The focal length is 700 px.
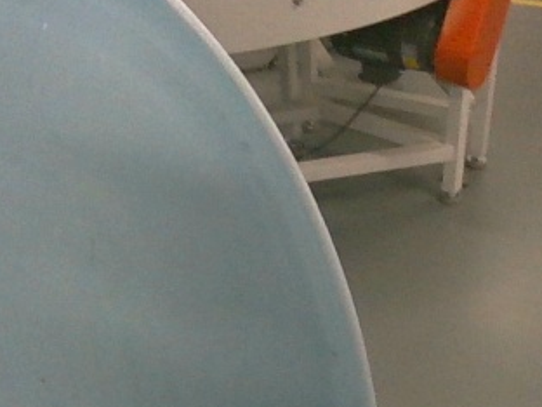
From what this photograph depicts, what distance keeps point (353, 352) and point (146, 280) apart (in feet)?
0.146

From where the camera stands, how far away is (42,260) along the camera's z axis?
0.127 meters

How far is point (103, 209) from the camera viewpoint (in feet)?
0.397

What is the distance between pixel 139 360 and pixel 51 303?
21 millimetres

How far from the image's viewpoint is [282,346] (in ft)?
0.323

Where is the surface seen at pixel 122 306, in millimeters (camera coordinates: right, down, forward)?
(-26, 18, 121)

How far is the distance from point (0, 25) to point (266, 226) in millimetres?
62

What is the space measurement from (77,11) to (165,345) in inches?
2.16

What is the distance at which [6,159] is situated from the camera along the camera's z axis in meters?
0.130

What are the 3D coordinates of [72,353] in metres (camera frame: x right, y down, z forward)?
(-0.036, 0.028, 0.126)

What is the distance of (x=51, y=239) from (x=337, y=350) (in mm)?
62

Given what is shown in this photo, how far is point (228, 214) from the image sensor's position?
101 mm

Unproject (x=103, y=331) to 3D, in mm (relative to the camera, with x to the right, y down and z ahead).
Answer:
(-30, 23, 123)

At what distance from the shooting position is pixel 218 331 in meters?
0.104

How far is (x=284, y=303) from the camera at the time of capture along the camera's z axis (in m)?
0.098

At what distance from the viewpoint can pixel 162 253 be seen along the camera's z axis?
0.111 meters

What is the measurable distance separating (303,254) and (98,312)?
1.90 inches

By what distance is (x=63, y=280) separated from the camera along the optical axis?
12.6 cm
